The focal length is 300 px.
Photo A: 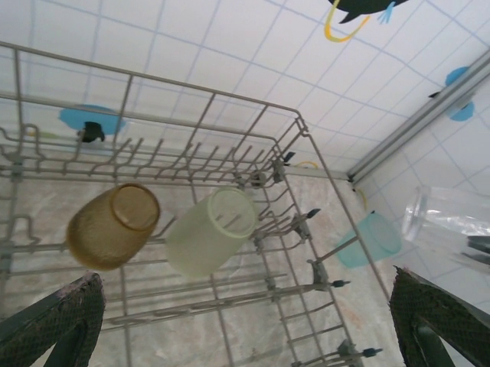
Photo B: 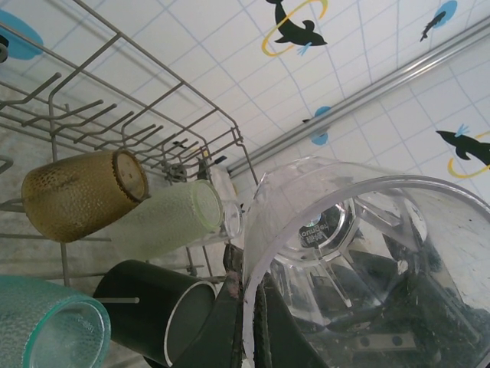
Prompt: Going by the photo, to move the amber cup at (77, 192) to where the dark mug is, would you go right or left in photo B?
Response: right

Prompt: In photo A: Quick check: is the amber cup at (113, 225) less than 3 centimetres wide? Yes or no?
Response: no

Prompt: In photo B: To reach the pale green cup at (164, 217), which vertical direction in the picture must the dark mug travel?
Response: up

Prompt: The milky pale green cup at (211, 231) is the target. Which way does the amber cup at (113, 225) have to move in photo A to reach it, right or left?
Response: right

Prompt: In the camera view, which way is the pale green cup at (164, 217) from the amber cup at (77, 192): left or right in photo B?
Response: right

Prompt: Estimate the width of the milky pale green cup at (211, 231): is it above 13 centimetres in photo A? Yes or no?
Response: no

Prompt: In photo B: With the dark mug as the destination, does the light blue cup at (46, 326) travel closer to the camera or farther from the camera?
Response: farther

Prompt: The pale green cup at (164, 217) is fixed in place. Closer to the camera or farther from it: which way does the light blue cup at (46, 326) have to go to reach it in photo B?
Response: farther

